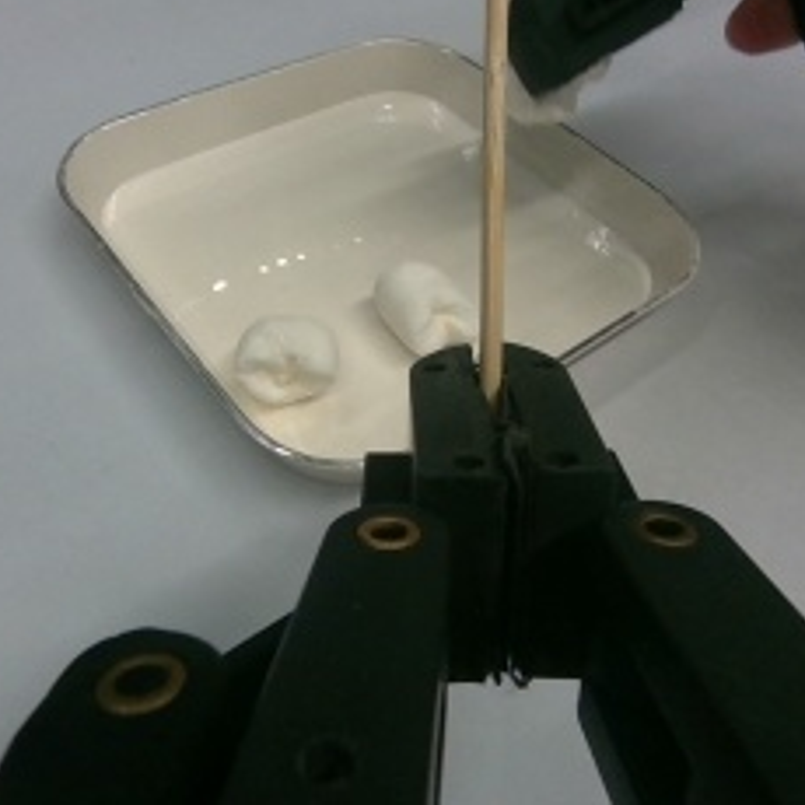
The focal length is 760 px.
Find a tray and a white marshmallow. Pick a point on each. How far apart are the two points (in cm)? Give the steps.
Tray: pixel (288, 183), depth ≈ 25.2 cm
White marshmallow: pixel (288, 344), depth ≈ 18.5 cm
Difference across the image ≈ 5.8 cm
Depth difference = 25.2 - 18.5 = 6.7 cm
Straight-line distance = √(difference across the image² + depth difference²) = √(5.8² + 6.7²) = 8.9 cm
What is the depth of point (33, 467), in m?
0.18
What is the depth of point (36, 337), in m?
0.21
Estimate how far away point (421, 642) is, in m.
0.06
